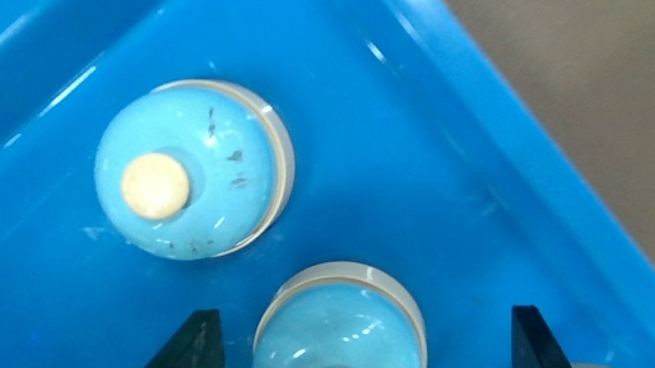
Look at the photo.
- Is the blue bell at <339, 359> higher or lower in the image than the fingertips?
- Lower.
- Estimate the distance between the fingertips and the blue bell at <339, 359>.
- Roughly 1.6 centimeters.
